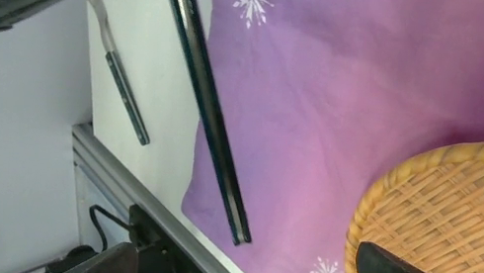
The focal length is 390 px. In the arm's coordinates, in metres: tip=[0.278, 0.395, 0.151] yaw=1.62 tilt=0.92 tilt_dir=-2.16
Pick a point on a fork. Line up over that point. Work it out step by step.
Fork: at (125, 88)
Where the gripper would land: (389, 182)
Offset right in the image: about -0.346 m
Offset up in the image: about 0.021 m
Image right, in the arm's axes = (cos(yaw), sin(yaw)) = (cos(1.62), sin(1.62)) = (-0.049, 0.999)
Image up, in the arm's axes = (-sin(yaw), cos(yaw)) = (-0.999, -0.049)
Move = offset right * image right + offset up * image up = -0.346 * (-0.049, 0.999) + 0.021 * (-0.999, -0.049) = (-0.004, -0.347) m
Goal = tip + move = (0.278, 0.395) + (-0.004, -0.347) = (0.274, 0.048) m
Distance to move = sqrt((-0.004)^2 + (-0.347)^2) = 0.347 m
Lined up already (within 0.02 m)? 0.347 >= 0.02, so no
